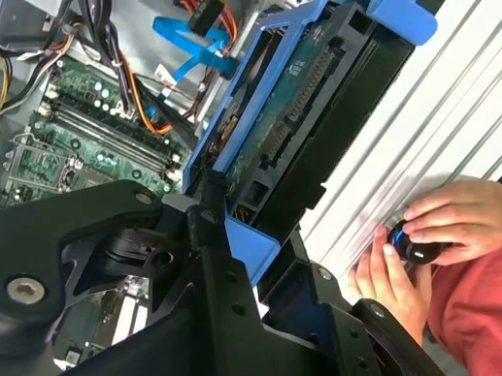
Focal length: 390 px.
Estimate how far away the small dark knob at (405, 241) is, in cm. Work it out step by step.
True span ~ 6.4 cm
Edge pixels: (389, 232), (436, 258)
Apparent span = sqrt((436 - 389)**2 + (258 - 232)**2) = 54 px
Distance = focal length * true span / apparent span = 390 * 6.4 / 54 = 46.2 cm
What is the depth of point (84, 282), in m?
0.100
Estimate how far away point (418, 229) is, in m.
0.469
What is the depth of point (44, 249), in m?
0.076
